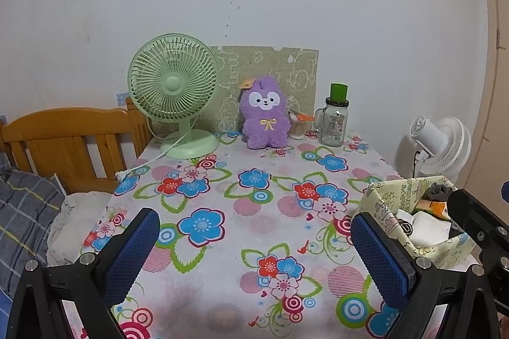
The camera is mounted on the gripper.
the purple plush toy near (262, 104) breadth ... 13.0 cm
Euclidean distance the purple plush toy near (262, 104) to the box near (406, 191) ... 44.4 cm
